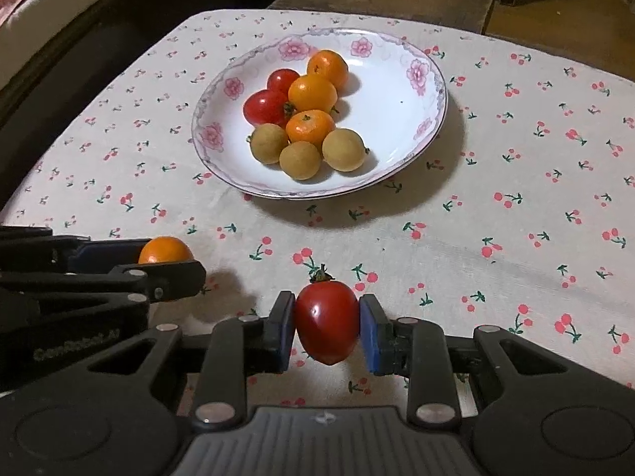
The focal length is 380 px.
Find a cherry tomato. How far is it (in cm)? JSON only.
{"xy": [325, 313], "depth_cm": 13.6}
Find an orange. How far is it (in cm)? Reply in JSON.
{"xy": [311, 91], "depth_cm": 26.4}
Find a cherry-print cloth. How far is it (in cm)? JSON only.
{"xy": [543, 220], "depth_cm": 21.4}
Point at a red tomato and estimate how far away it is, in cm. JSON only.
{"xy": [280, 79], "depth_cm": 28.4}
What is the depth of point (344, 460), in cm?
4.6
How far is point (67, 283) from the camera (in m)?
0.113
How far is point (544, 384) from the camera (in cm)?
5.9
